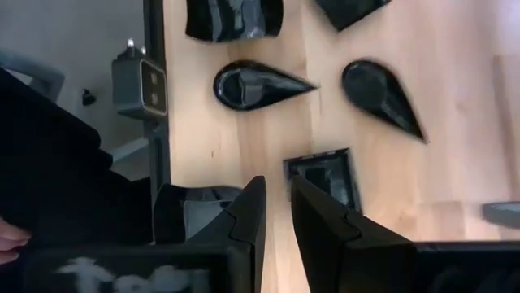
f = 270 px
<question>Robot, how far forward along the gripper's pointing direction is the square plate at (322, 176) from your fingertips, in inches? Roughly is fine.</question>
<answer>5</answer>
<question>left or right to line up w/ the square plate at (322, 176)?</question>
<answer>right</answer>
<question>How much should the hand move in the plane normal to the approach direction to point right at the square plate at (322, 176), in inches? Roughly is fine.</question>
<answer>right: 2, down: 2</answer>
